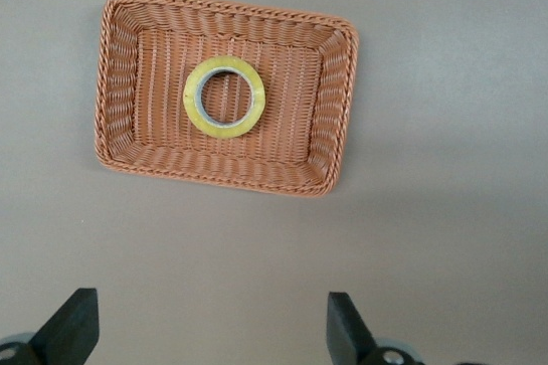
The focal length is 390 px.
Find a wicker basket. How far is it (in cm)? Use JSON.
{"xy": [158, 35], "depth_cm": 57.7}
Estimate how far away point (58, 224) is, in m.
0.629
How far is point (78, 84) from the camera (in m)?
0.592
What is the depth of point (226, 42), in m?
0.576
